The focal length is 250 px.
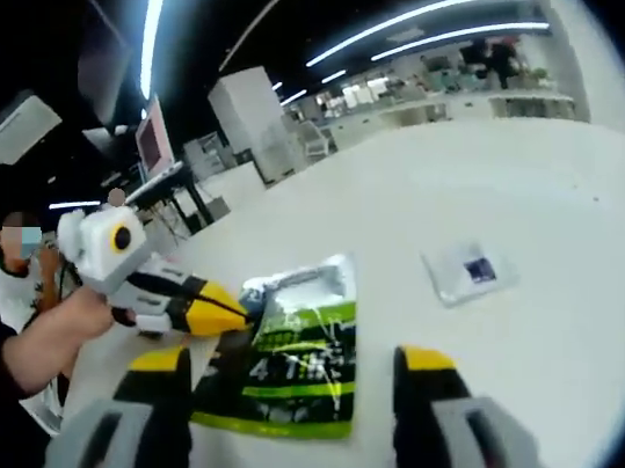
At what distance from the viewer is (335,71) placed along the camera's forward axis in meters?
4.30

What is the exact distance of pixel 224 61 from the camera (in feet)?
11.21

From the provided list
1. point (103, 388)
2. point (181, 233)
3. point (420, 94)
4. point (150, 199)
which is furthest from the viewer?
point (420, 94)

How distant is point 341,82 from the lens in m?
4.40

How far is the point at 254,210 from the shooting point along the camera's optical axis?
0.53 m

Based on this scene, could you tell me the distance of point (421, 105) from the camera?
2.14m

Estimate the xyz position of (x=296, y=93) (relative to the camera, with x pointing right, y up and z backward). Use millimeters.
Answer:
(-300, 3205, -4867)

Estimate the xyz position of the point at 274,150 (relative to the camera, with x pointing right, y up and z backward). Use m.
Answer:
(-0.705, 1.612, -4.419)

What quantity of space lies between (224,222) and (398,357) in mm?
512

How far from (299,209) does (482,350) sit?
35.2cm

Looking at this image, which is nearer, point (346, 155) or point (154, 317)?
point (154, 317)

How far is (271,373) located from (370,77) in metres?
5.36

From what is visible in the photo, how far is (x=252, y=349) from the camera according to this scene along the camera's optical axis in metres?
0.16

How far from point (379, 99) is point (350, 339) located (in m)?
5.22

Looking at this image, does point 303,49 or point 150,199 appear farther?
point 303,49

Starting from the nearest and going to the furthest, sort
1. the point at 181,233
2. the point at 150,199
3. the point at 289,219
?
1. the point at 289,219
2. the point at 150,199
3. the point at 181,233

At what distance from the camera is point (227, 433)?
0.337 ft

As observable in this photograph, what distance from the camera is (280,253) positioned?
29.3cm

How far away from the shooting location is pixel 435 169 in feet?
1.13

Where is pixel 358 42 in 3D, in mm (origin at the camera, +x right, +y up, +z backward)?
(1048, 3911, -3763)

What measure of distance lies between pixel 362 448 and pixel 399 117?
291.5 centimetres

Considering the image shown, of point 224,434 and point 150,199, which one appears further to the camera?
point 150,199

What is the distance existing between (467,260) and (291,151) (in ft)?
12.48
